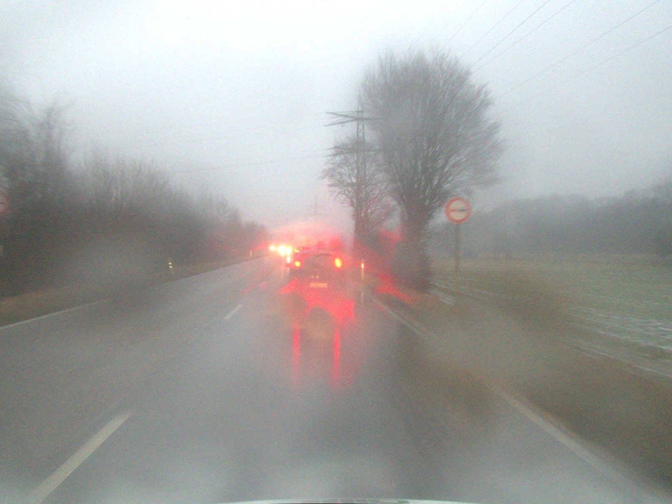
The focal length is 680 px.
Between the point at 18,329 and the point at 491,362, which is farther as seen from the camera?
the point at 18,329

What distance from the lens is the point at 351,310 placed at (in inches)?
715

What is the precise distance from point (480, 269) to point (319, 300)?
15.7 ft

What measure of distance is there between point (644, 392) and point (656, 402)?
613 mm

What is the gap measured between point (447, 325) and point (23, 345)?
769 centimetres

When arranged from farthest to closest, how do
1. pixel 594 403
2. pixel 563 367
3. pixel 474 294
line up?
pixel 474 294
pixel 563 367
pixel 594 403

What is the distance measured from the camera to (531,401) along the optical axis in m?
7.34

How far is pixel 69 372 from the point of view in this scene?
825 cm

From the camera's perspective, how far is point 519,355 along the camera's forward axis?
32.6 feet

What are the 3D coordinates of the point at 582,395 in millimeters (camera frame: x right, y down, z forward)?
(2669, 1476, 7421)

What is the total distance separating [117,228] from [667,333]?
31977mm

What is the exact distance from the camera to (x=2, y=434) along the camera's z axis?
18.2 ft

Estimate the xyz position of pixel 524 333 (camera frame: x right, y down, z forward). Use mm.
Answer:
(3144, 1288, 11372)

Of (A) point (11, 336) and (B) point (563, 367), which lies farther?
(A) point (11, 336)

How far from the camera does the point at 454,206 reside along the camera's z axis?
613 inches

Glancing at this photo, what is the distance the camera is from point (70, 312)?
15.8m

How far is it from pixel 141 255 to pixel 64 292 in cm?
2109

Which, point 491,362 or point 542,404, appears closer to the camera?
point 542,404

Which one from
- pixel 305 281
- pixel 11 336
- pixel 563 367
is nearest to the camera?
pixel 563 367

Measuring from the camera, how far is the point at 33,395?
696 centimetres

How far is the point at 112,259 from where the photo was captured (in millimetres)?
37038

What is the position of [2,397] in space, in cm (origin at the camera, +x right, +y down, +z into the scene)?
(-341, 142, 687)

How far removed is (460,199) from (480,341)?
492 cm
